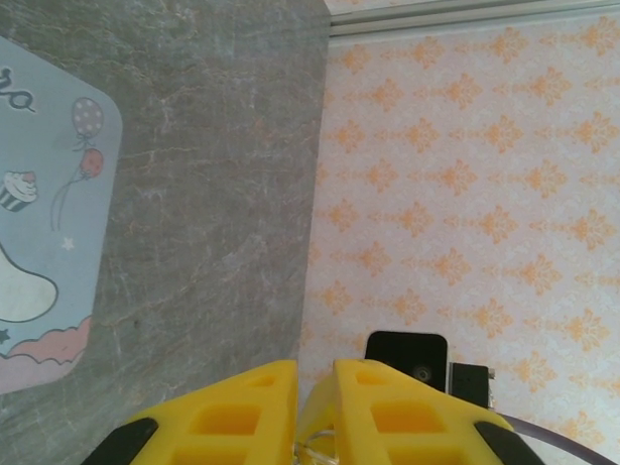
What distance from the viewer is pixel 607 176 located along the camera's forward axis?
1.839 ft

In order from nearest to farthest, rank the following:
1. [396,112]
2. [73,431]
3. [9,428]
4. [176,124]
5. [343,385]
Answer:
1. [343,385]
2. [9,428]
3. [73,431]
4. [176,124]
5. [396,112]

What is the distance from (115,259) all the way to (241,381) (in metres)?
0.241

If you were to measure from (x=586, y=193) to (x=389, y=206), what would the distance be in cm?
28.4

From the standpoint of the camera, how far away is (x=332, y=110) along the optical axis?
71.6 cm

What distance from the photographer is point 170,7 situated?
12.45 inches

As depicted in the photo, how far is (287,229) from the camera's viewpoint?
22.02 inches

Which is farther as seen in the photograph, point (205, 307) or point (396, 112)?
point (396, 112)

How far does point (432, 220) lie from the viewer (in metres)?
0.640

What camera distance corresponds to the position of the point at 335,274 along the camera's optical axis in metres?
0.688

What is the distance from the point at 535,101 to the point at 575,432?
1.584ft

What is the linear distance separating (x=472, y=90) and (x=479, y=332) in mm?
383

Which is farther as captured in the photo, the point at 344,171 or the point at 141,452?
the point at 344,171

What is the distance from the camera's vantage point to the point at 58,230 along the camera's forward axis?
0.163 meters

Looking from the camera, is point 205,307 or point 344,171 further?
point 344,171

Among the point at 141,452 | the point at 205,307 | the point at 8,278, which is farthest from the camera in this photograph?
the point at 205,307

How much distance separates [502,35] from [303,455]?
0.709m

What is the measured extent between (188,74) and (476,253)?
1.592 ft

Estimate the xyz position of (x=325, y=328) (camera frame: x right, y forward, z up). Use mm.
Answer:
(26, 686, -166)

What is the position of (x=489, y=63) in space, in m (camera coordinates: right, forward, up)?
(0.287, 0.628, 0.271)

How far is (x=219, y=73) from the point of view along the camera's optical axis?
0.384 m

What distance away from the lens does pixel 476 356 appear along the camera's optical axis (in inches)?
23.70

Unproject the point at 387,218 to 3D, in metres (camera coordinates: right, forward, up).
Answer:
(0.130, 0.666, 0.024)
